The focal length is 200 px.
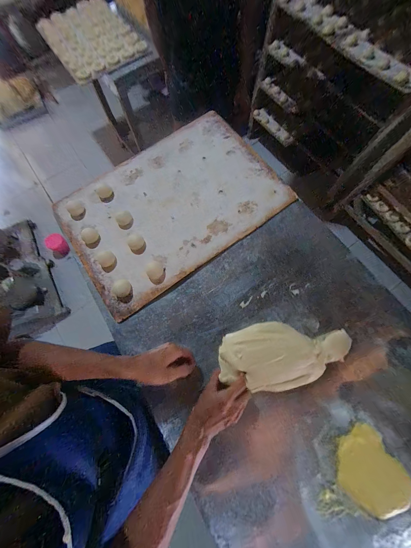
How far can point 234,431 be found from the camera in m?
0.436

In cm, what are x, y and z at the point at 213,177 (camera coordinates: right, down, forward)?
(2.4, -28.7, 59.2)

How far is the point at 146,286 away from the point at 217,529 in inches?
19.95

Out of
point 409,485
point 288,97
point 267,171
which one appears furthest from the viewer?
point 267,171

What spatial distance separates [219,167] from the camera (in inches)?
23.61

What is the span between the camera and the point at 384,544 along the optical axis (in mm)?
368

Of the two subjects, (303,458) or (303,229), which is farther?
(303,229)

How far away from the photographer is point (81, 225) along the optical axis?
22.64 inches

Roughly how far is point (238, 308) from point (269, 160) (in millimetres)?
466

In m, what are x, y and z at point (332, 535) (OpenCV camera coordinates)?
(0.238, 0.491, 0.372)

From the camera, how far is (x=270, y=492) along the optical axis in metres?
0.399

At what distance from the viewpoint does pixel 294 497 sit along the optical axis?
1.297 feet

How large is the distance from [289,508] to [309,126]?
0.872 meters

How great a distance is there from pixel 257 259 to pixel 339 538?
56.7 cm

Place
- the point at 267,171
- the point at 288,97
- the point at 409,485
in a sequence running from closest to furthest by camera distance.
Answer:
the point at 409,485, the point at 288,97, the point at 267,171

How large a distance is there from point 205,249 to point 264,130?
0.406 meters

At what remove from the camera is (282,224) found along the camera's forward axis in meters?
0.556

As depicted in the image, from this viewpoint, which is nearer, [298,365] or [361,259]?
[298,365]

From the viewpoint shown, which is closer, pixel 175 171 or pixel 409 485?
pixel 409 485

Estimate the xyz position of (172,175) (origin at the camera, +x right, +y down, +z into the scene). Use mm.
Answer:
(-103, -307, 617)

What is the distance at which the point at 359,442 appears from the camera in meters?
0.408

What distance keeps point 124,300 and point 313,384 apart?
49.1cm

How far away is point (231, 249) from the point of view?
1.768ft
